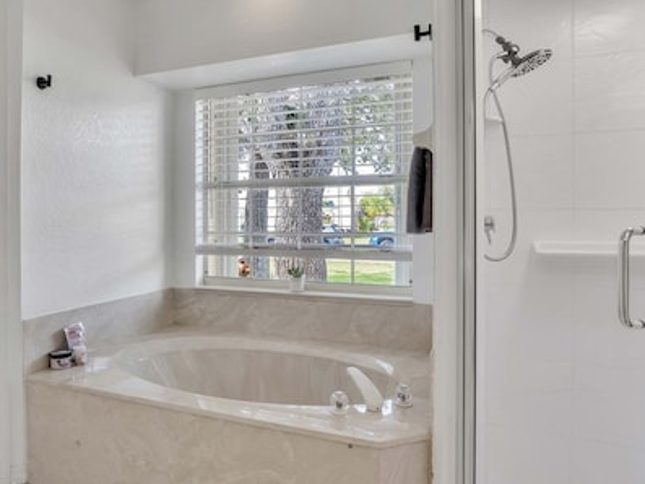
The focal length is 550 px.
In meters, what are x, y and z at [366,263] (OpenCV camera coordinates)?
(0.23, 0.12, 3.08)

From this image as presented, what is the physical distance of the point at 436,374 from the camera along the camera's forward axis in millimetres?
1813

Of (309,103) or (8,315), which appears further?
(309,103)

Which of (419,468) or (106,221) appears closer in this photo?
(419,468)

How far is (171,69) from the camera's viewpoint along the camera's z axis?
292cm

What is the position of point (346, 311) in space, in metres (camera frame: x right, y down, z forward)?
(0.12, 0.36, 2.98)

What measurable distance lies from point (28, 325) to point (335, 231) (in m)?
1.64

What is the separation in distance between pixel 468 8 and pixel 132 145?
6.44 ft

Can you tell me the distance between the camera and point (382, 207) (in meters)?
3.01

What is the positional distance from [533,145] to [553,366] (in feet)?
3.00

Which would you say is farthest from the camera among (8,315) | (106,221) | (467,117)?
(106,221)

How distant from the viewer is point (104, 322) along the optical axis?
2.76 metres

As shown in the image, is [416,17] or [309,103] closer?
[416,17]

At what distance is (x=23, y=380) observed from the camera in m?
2.29

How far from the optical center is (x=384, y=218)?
3013mm

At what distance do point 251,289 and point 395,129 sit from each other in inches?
48.1

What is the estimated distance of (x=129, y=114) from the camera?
2.95m

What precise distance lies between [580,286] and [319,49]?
1.55 meters

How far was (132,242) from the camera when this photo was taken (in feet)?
9.82

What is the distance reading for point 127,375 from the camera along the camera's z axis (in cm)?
233

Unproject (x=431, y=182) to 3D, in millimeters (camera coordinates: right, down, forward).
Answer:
(358, -201, 1933)

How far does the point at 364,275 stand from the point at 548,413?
1074 millimetres

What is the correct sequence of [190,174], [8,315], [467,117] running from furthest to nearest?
[190,174]
[8,315]
[467,117]
